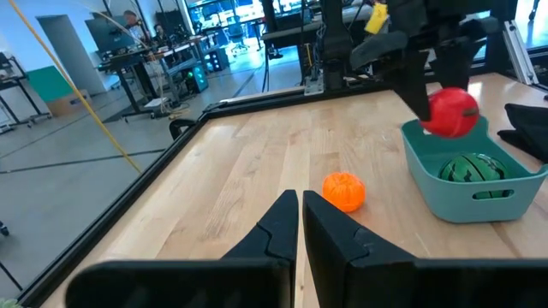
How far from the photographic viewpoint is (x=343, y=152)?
47.4 centimetres

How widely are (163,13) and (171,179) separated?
4.376 m

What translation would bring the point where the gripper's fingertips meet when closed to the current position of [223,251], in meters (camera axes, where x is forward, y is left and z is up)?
(0.225, 0.074, -0.095)

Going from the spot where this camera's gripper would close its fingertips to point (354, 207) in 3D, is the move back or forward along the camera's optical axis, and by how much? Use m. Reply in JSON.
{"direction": "forward", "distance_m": 0.218}

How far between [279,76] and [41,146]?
3829 mm

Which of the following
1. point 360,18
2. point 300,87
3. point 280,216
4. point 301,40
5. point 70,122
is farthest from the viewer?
point 70,122

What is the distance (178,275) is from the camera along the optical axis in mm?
35

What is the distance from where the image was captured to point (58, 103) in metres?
5.277

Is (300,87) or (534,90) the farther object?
(300,87)

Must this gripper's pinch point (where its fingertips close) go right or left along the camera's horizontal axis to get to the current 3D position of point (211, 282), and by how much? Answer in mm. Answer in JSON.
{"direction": "left", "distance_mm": 18}

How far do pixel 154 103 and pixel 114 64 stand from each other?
0.783m

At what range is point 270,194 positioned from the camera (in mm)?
414

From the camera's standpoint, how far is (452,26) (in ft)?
0.981

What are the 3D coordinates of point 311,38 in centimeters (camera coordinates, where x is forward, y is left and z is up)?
(111.2, -14.1, 47.4)

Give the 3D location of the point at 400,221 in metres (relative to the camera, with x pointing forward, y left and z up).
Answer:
(0.314, -0.141, -0.073)

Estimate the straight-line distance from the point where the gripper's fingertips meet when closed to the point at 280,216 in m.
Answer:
0.030

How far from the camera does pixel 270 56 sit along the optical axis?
51.53 inches

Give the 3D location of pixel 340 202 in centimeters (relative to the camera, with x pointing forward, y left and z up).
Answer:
(32.5, -7.5, -5.4)

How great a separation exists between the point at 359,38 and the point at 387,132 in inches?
23.96

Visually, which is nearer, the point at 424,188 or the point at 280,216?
the point at 280,216

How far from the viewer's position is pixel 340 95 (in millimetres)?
713

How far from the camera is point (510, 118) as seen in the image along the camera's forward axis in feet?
1.268

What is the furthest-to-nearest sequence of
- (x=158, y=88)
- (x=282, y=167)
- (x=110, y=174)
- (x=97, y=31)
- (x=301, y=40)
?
(x=158, y=88) > (x=97, y=31) > (x=110, y=174) > (x=301, y=40) > (x=282, y=167)

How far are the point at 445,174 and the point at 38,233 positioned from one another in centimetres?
276.4

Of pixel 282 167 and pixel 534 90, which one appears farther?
pixel 534 90

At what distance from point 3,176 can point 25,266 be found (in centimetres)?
240.7

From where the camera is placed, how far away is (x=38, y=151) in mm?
4005
